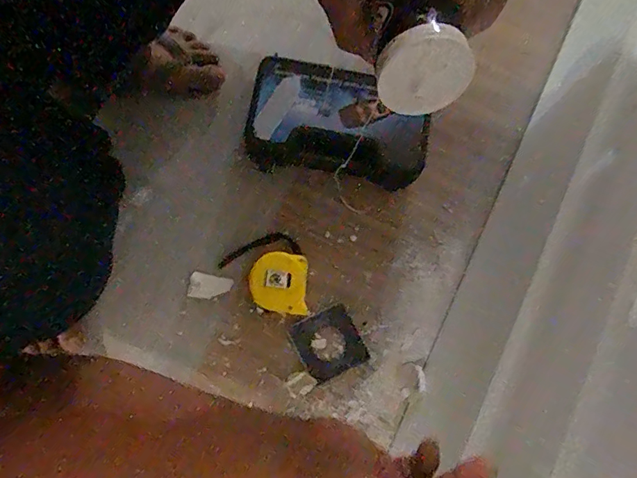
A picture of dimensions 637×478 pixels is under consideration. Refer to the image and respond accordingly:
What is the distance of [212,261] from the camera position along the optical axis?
0.595 metres

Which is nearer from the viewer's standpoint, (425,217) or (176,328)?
(176,328)

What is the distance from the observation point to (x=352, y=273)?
0.612 metres

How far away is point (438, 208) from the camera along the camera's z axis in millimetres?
626

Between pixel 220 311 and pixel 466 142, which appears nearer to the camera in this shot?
pixel 220 311

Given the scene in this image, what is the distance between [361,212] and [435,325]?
184mm

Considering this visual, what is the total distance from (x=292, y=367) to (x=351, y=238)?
0.194m

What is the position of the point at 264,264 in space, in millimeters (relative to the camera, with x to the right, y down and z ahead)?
(-71, 33, 563)

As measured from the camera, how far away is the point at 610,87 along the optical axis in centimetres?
60.8

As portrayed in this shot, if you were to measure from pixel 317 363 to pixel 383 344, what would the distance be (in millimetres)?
95

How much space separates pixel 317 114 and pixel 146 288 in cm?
32.7

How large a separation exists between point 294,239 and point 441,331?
23.6cm

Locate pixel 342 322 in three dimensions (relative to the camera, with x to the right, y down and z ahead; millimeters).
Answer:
(33, 114, 594)

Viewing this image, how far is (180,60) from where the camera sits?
59.5cm

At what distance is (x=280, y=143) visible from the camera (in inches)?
23.32

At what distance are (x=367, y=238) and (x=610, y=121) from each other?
1.193 ft

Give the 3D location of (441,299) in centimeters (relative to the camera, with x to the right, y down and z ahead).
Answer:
(16.9, 8.3, 61.0)

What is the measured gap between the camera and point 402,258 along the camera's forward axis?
619mm

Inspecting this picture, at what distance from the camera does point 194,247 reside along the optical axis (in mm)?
591

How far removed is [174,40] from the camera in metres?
0.600

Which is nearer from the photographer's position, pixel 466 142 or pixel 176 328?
pixel 176 328
